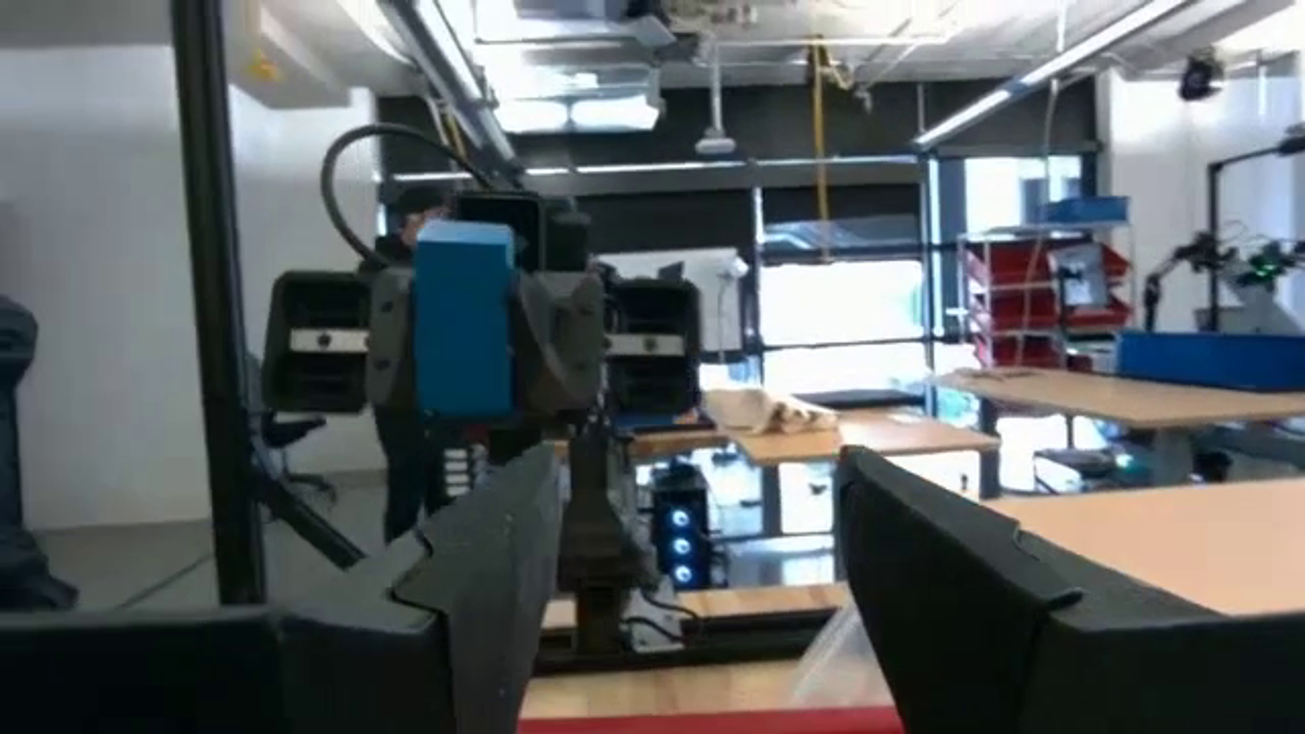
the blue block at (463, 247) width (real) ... 3.0 centimeters
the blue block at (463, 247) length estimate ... 6.5 centimeters
